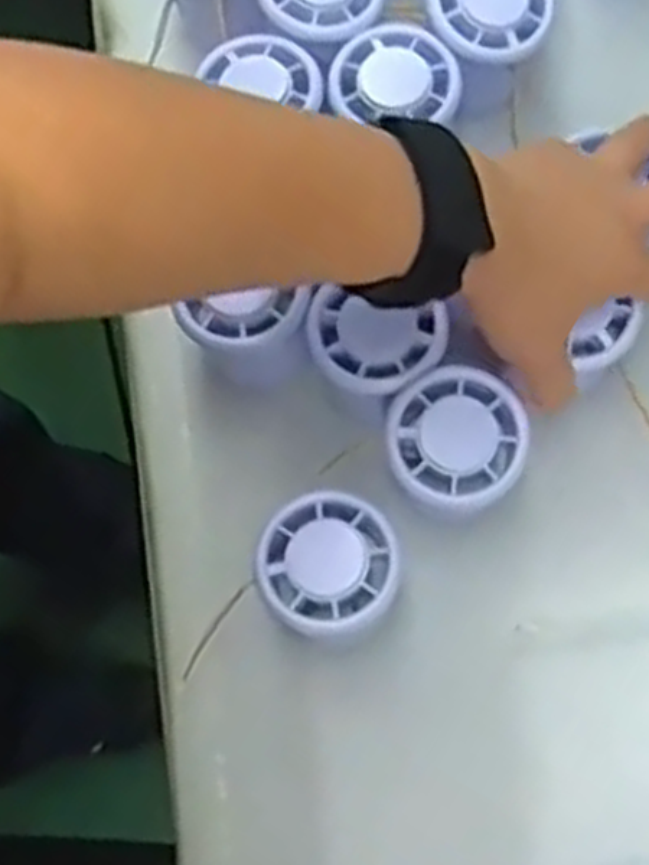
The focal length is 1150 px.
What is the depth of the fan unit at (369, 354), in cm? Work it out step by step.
Endpoints: (305, 336), (449, 336)
True size: about 6.1 cm
Apparent size = 449 - 305 = 144 px
Distance from the camera = focal length * true size / apparent size = 1150 * 6.1 / 144 = 48.7 cm
